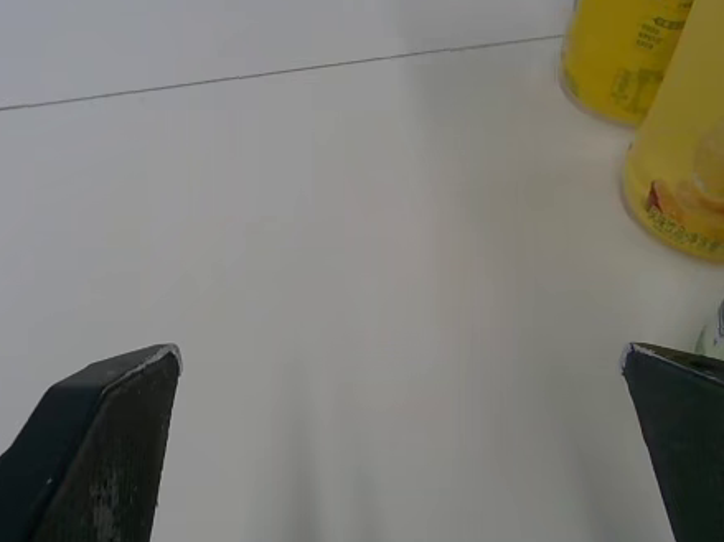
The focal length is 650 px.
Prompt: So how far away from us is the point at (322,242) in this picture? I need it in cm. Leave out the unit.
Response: 23.8

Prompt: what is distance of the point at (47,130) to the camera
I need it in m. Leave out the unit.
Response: 0.284

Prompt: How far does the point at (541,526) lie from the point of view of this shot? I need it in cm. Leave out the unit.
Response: 17.4

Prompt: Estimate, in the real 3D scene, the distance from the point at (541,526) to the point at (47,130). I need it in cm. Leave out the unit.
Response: 25.3

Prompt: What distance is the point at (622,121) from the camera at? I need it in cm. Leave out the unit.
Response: 25.9

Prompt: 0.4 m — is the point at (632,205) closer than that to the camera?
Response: yes

